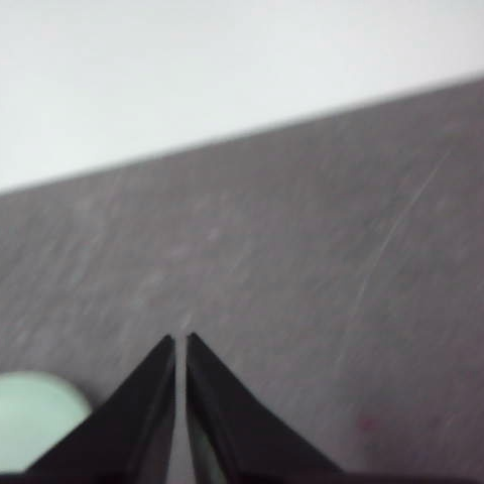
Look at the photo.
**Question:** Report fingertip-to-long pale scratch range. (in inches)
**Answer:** 14.9 inches

